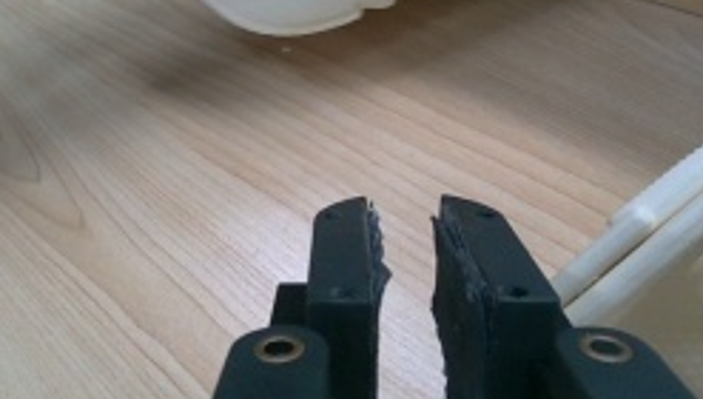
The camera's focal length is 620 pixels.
How far is the point at [126, 198] from me, looking through this camera? I need it in millimeters. Tell me briefly. Answer: It's roughly 249 mm from the lens.
How far does the camera sit from the point at [513, 246]? I need it in millimeters. Tell me briefly. Answer: Roughly 87 mm from the viewpoint.
What distance separates the point at [656, 369] from the camera? I need it in millimeters. Tell me briefly. Answer: It's 66 mm away.
What's the 3D distance the point at [610, 44] to the point at [126, 198]? I need it in millimeters. Tell me briefly. Answer: Roughly 216 mm.
please estimate depth for the point at [584, 383]
I need it in millimeters. Tell me briefly. Answer: It's about 64 mm away.
